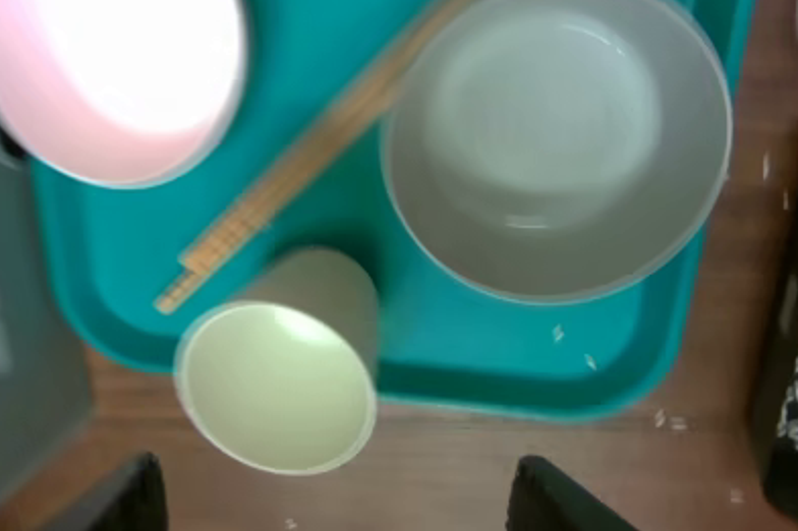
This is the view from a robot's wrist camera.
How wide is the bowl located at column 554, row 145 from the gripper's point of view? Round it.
12cm
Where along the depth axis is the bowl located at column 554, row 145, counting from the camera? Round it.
28cm
